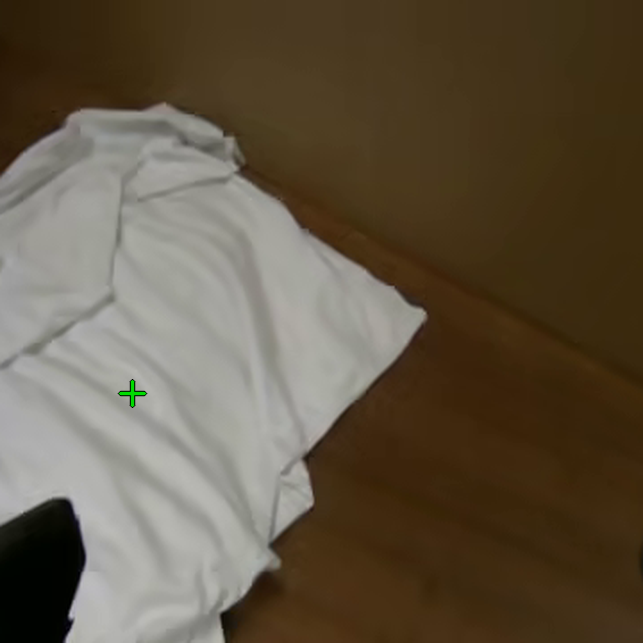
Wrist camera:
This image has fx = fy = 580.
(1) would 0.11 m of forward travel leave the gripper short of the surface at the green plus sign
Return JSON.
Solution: {"result": true}
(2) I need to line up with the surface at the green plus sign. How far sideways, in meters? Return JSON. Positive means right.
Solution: {"right_m": -0.15}
